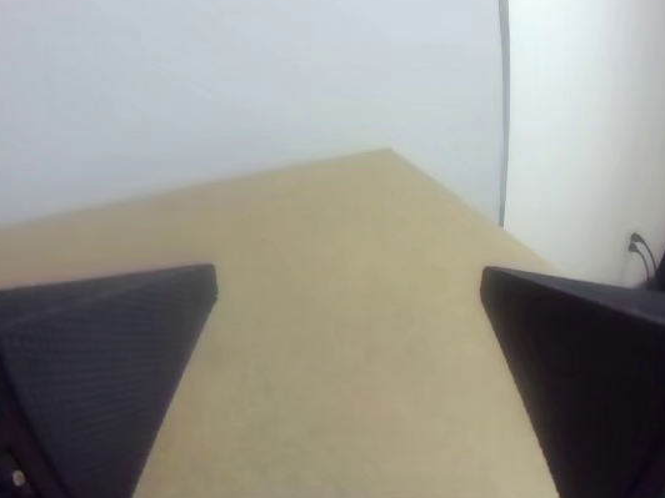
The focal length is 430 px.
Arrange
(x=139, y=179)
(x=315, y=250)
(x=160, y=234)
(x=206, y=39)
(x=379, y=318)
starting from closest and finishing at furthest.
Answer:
1. (x=379, y=318)
2. (x=315, y=250)
3. (x=160, y=234)
4. (x=206, y=39)
5. (x=139, y=179)

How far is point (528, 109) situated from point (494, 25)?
0.629ft

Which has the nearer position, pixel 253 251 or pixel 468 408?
pixel 468 408

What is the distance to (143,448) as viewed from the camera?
0.247 feet

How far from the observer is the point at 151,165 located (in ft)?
2.054

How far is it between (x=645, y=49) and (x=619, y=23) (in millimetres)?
140

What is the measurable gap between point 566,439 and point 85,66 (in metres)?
0.682

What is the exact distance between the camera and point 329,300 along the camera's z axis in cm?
31.9

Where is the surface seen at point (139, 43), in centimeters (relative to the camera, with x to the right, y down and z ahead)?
(-28.9, -28.8, 53.0)

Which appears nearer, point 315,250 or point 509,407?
point 509,407

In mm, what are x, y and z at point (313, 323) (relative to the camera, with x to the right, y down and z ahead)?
(-14, 53, 300)

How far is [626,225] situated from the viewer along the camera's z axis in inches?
41.56

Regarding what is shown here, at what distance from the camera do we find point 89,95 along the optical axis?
1.785ft

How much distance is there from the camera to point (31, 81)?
50.2cm

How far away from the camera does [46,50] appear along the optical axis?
48.8 cm

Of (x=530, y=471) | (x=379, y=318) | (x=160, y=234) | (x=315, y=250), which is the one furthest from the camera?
(x=160, y=234)

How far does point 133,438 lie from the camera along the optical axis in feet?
0.235

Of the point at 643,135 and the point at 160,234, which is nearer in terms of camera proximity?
the point at 160,234

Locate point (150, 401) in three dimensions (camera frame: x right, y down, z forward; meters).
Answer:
(-0.037, 0.032, 0.078)

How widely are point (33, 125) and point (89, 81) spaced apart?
12.3cm

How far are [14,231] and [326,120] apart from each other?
0.513 meters

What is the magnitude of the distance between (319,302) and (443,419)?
5.30 inches

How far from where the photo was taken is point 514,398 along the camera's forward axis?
0.219 meters
